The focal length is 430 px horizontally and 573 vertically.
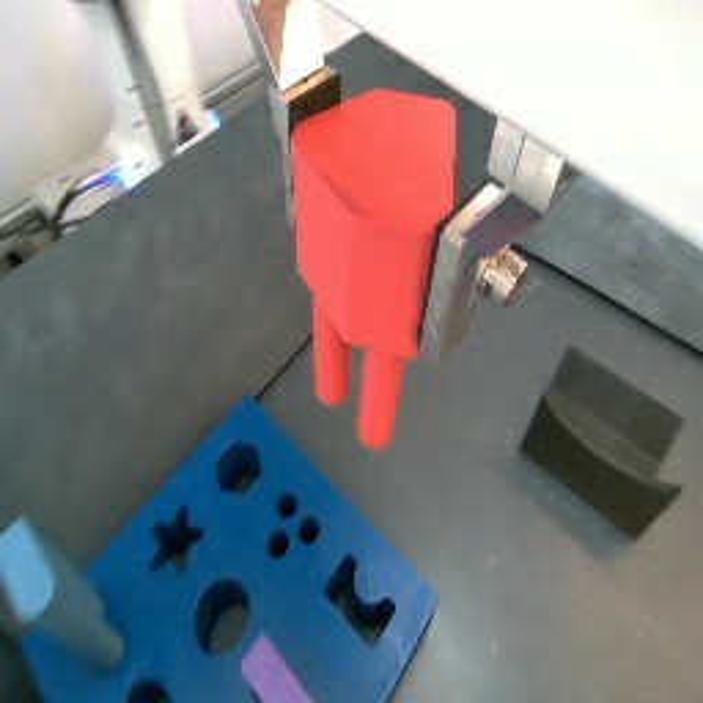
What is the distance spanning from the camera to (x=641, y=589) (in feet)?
1.255

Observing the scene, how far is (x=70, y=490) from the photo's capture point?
0.381 m

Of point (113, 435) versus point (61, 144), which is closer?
point (113, 435)

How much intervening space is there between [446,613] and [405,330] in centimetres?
30.3

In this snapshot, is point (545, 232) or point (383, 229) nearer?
point (383, 229)

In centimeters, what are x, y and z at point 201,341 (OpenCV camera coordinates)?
(-14.9, -1.0, 45.2)

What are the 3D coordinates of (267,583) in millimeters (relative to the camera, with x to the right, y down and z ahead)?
(-60, 137, 343)

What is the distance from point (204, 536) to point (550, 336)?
43.2 cm

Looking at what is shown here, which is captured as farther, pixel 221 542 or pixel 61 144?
pixel 61 144

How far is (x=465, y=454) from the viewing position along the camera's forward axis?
452mm

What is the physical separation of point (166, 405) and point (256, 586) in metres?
0.173

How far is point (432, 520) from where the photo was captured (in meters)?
0.418

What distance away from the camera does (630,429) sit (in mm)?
448

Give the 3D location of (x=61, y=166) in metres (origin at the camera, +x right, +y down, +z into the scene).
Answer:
(-0.515, -0.259, 0.779)

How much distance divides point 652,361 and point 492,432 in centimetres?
22.0

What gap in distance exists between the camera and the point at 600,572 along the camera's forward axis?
39.1 cm

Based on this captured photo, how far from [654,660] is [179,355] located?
0.474 metres

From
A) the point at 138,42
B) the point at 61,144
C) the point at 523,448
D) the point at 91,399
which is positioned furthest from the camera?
the point at 61,144

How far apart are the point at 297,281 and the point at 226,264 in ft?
0.293

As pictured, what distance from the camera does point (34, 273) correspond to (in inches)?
14.65

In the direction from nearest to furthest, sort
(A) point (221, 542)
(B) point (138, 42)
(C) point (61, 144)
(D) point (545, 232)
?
(A) point (221, 542) < (B) point (138, 42) < (D) point (545, 232) < (C) point (61, 144)

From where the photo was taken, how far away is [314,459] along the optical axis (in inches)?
17.83

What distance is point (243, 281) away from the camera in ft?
1.577
